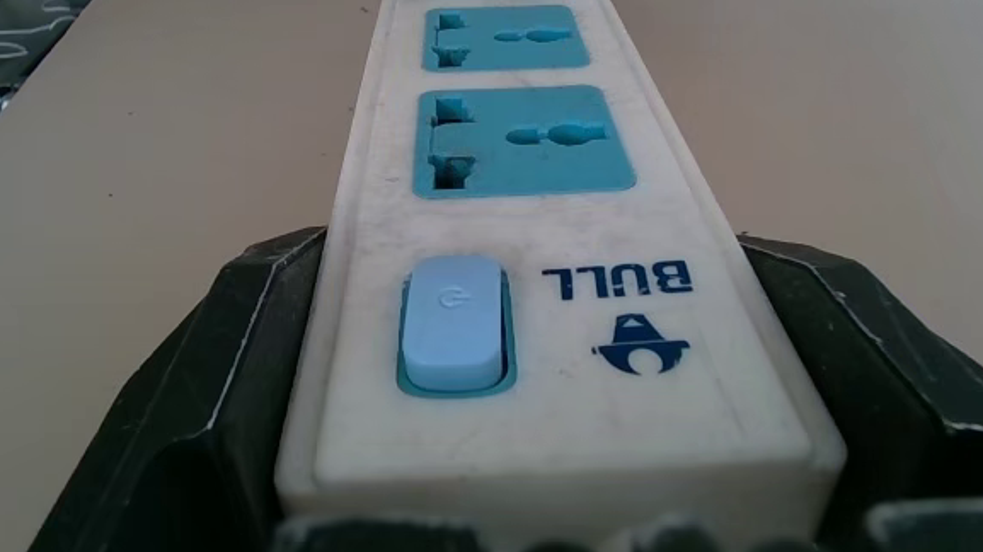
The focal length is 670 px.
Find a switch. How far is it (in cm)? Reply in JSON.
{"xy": [452, 339], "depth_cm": 7.0}
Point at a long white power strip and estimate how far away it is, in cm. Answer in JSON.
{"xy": [588, 382], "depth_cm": 6.9}
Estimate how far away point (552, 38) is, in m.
0.145
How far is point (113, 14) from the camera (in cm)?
23.7
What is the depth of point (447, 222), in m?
0.091
